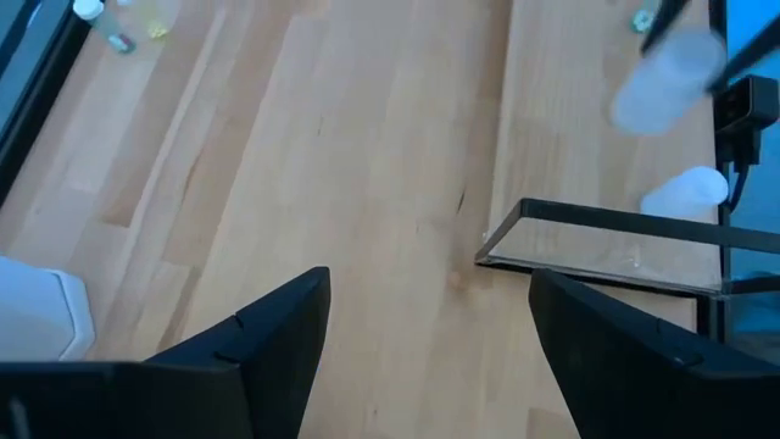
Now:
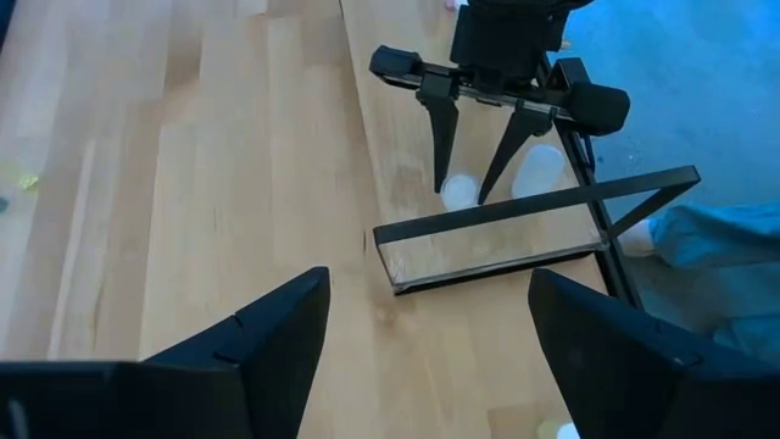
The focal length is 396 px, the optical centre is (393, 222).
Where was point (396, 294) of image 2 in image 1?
[478, 264]
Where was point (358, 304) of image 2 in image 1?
[436, 259]
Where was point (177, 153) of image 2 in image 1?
[301, 47]
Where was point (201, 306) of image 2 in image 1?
[285, 207]
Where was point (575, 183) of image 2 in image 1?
[713, 219]
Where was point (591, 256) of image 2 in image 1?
[693, 300]
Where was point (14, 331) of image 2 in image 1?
[116, 168]
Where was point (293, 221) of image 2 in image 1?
[396, 154]
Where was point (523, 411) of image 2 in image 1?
[565, 423]
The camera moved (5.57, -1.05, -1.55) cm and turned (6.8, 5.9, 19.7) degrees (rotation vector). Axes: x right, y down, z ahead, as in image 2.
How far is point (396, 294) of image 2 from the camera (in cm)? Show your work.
Same point in image 1: (478, 264)
Lens distortion: small
Corrected for the turn = (478, 264) rotated by (-6.8, -5.9, -19.7) degrees = (455, 286)
Shift in x = 455 - 396 = 59 px
Pixels from centre = 455 - 393 = 62 px
Depth = (focal length * move right - pixels from centre * move ahead) / shift = (396 * 5.57 - 62 * (-1.55)) / 59 = (2205.72 - (-96.1)) / 59 = 2301.82 / 59 = 39.0 cm
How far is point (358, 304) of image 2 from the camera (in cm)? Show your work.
Same point in image 1: (436, 259)
Lens distortion: small
Corrected for the turn = (436, 259) rotated by (-6.8, -5.9, -19.7) degrees = (414, 296)
Shift in x = 414 - 358 = 56 px
Pixels from centre = 414 - 393 = 21 px
Depth = (focal length * move right - pixels from centre * move ahead) / shift = (396 * 5.57 - 21 * (-1.55)) / 56 = (2205.72 - (-32.55)) / 56 = 2238.27 / 56 = 40.0 cm
